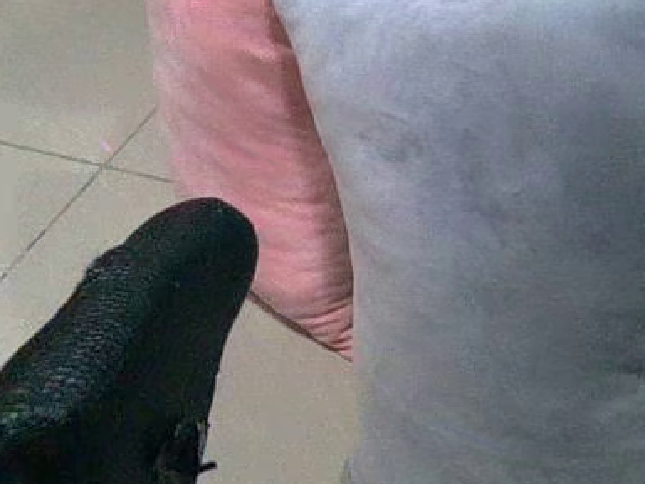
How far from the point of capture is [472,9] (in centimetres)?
30.1

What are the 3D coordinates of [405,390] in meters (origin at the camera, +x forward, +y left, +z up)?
(0.435, -0.053, -0.092)

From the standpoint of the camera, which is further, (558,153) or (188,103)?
(188,103)

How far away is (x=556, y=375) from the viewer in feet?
1.202

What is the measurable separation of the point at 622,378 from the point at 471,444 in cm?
11.0

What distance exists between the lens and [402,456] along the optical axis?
1.554 ft

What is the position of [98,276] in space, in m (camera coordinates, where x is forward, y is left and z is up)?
(0.077, 0.024, -0.004)

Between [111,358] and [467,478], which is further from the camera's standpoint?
[467,478]

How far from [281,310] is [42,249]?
32.6 centimetres

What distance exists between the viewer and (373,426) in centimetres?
48.3

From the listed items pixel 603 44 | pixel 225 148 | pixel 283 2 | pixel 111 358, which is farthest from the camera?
pixel 225 148

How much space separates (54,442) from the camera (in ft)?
0.220

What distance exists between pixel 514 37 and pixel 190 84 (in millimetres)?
289

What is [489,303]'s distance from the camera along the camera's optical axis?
36.1cm

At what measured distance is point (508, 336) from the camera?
14.42 inches

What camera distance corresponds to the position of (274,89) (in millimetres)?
453

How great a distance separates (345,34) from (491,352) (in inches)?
7.44

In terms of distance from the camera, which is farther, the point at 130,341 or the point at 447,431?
the point at 447,431

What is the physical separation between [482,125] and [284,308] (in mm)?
337

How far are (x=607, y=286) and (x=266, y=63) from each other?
0.821 ft

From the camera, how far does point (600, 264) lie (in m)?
0.320

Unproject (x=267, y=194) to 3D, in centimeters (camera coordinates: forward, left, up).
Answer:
(52.3, 4.0, 3.7)

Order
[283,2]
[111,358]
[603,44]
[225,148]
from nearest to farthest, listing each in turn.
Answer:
[111,358] → [603,44] → [283,2] → [225,148]
